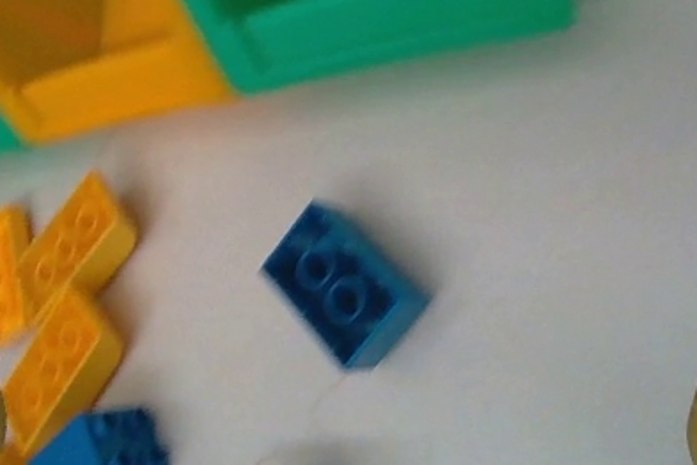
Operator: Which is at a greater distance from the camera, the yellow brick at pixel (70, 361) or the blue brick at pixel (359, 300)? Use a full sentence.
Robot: Of the yellow brick at pixel (70, 361) and the blue brick at pixel (359, 300), the one with the larger depth is the yellow brick.
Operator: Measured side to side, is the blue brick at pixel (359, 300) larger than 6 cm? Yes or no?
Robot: no
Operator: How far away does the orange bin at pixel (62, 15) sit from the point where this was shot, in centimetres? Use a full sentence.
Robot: From the viewpoint of this photo, the orange bin at pixel (62, 15) is 32.7 cm away.
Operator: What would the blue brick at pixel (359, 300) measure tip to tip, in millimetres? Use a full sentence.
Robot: Physically, the blue brick at pixel (359, 300) is about 51 mm in length.
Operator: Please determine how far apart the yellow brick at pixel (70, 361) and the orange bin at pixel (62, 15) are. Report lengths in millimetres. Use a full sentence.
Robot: The yellow brick at pixel (70, 361) and the orange bin at pixel (62, 15) sit about 157 mm from each other.
